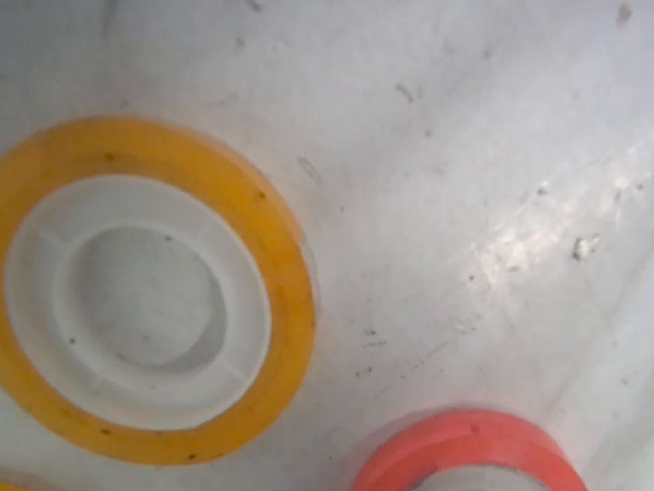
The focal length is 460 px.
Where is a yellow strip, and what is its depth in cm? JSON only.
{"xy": [92, 147], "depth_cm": 6.5}
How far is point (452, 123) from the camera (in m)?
0.071
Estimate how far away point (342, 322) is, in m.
0.081
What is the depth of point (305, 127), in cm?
6.9
